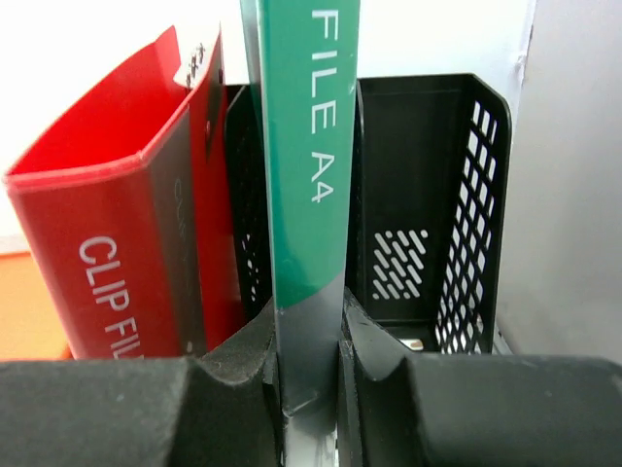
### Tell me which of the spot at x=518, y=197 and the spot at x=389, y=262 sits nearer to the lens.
the spot at x=389, y=262

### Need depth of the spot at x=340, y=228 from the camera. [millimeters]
80 mm

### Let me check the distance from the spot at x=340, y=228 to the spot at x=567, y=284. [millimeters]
351 mm

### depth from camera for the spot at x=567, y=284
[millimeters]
345 mm

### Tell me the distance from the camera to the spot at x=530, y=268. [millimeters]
405 mm

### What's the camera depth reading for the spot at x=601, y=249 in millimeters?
299 mm

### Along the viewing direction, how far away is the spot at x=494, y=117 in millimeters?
228 mm

